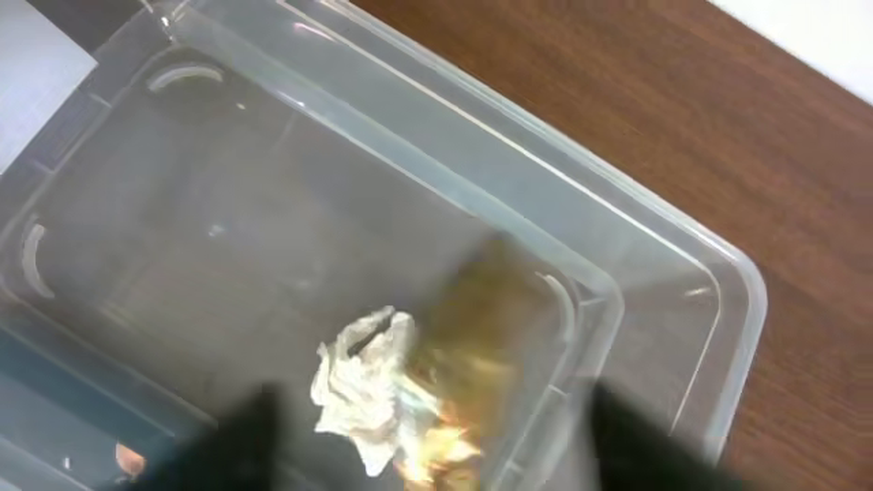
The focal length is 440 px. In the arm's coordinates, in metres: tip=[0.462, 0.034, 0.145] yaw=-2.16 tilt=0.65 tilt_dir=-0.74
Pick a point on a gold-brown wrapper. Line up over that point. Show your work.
Gold-brown wrapper: pixel (478, 347)
Spot straight below the gripper: (405, 362)
Gap right in the picture ≈ 0.042 m
Gap up in the picture ≈ 0.007 m
Picture right, in the arm's axes = (cos(yaw), sin(yaw)) = (cos(-2.16), sin(-2.16)) = (-0.556, -0.831)
Picture up, in the arm's axes = (-sin(yaw), cos(yaw)) = (0.831, -0.556)
Move = gap right × picture right + gap up × picture up = 0.042 × (-0.556, -0.831) + 0.007 × (0.831, -0.556) = (-0.018, -0.039) m
Target = tip + move = (0.462, 0.034) + (-0.018, -0.039) = (0.444, -0.005) m
Distance to move = √((-0.018)² + (-0.039)²) = 0.043 m
Lined up already (within 0.02 m)? 0.043 ≥ 0.02, so no
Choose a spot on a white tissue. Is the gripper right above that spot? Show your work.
White tissue: pixel (358, 389)
Spot straight below the gripper: (405, 362)
Gap right in the picture ≈ -0.022 m
Gap up in the picture ≈ -0.012 m
Picture right, in the arm's axes = (cos(yaw), sin(yaw)) = (cos(-2.16), sin(-2.16)) = (-0.556, -0.831)
Picture up, in the arm's axes = (-sin(yaw), cos(yaw)) = (0.831, -0.556)
Move = gap right × picture right + gap up × picture up = -0.022 × (-0.556, -0.831) + (-0.012) × (0.831, -0.556) = (0.002, 0.025) m
Target = tip + move = (0.462, 0.034) + (0.002, 0.025) = (0.464, 0.059) m
Distance to move = √(0.002² + 0.025²) = 0.025 m
Lined up (within 0.02 m)? 0.025 ≥ 0.02, so no
